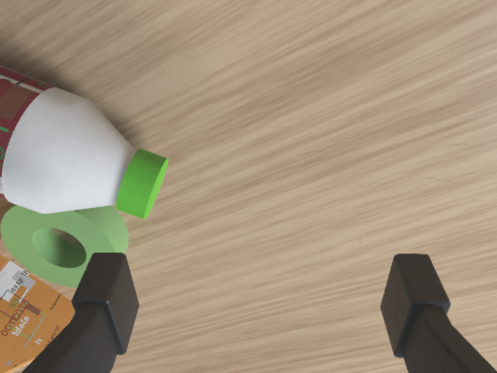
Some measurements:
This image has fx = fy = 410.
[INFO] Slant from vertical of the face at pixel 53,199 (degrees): 60
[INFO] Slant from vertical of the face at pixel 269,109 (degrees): 90
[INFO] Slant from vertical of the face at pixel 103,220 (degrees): 0
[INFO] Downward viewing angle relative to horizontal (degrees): 53
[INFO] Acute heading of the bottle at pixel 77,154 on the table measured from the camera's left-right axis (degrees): 20
